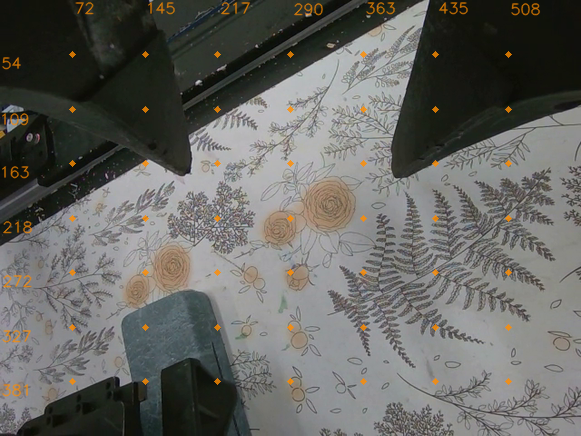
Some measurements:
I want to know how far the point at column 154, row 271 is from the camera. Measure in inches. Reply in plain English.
The camera is 12.3 inches from the point at column 154, row 271.

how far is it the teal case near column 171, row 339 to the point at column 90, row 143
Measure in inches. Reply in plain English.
They're about 9.4 inches apart.

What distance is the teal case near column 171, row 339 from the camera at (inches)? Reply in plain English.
I'd estimate 9.9 inches.

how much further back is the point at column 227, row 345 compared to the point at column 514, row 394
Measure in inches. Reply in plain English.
About 2.9 inches.

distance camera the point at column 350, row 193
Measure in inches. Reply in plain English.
I'd say 10.0 inches.

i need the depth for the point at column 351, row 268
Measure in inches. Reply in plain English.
9.7 inches.

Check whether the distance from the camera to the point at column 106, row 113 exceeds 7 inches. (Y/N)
N

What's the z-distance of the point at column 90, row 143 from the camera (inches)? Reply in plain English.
The depth is 14.6 inches.

